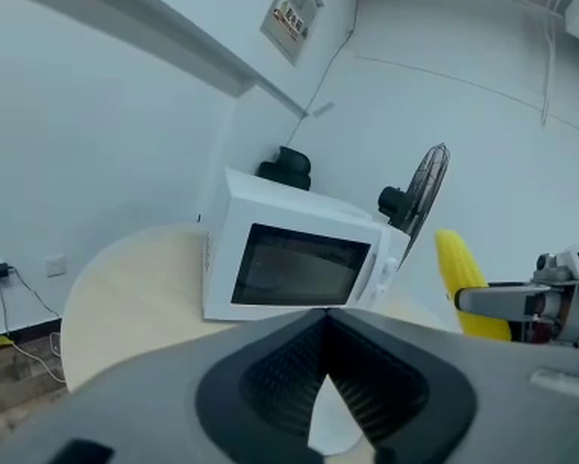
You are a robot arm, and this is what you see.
### From the camera, how far is the spot at (197, 46)?
(1) 0.87 metres (2) 1.29 metres (3) 1.92 metres
1

### Find the distance between the spot at (323, 413) and the camera.
(1) 0.29 metres (2) 0.19 metres
1

### How far is the spot at (497, 105) from the spot at (253, 72)?
(1) 1.75 metres (2) 0.97 metres
1

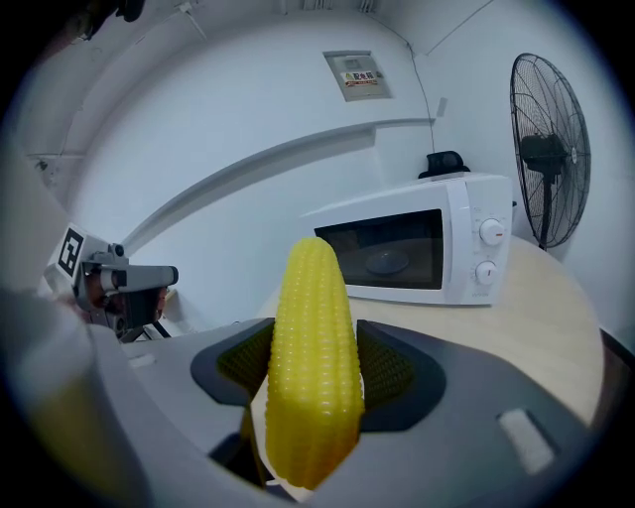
### From the camera, how far is the spot at (261, 274)?
(1) 0.62 metres (2) 6.14 metres (3) 2.86 metres (4) 1.33 metres
4

### Find the distance between the spot at (346, 257) and the camera.
(1) 1.44 metres (2) 0.17 metres (3) 0.35 metres (4) 0.71 metres
3

### How far is the spot at (382, 266) from the spot at (309, 189)?
(1) 1.88 metres (2) 1.02 metres
2

